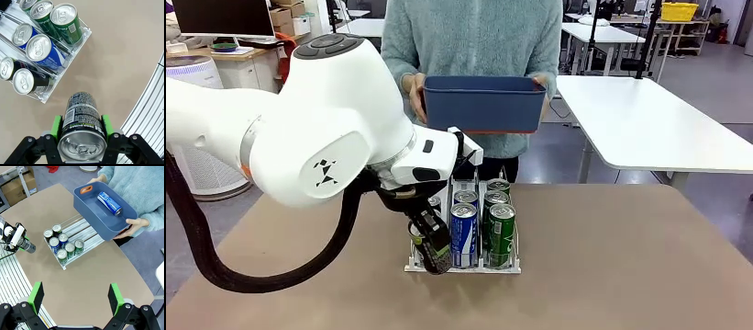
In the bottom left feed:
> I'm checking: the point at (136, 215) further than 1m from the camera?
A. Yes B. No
B.
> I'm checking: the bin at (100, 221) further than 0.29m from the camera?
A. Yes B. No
A.
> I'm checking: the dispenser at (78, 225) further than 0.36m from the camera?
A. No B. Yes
B.
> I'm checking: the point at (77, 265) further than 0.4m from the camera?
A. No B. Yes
B.
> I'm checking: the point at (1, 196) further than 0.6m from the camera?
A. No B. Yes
B.
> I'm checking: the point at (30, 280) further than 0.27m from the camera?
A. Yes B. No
A.
